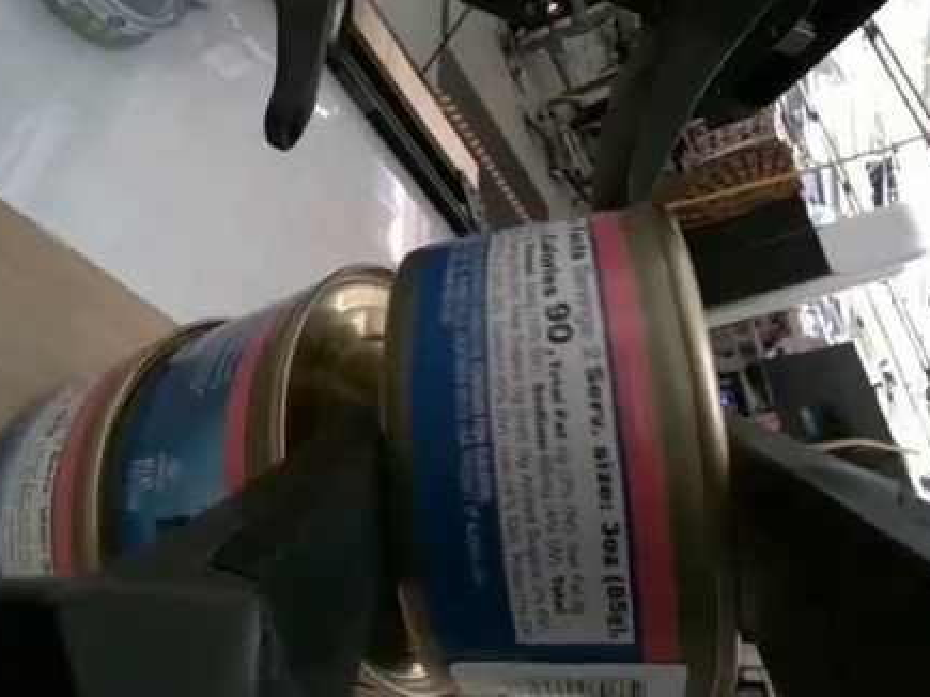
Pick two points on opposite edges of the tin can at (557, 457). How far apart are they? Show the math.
Actual size ≈ 4.5 cm
Endpoints: (391, 467), (726, 448)
Apparent size = √((726 − 391)² + (467 − 448)²) = 336 px
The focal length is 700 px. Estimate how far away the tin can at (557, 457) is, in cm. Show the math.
Distance = focal length × actual size / apparent size = 700 × 4.5 / 336 = 9.4 cm
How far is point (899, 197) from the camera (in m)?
5.144
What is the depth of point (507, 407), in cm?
9.3
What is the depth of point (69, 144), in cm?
37.1
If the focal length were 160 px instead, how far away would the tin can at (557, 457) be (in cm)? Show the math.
Distance = focal length × actual size / apparent size = 160 × 4.5 / 336 = 2.1 cm
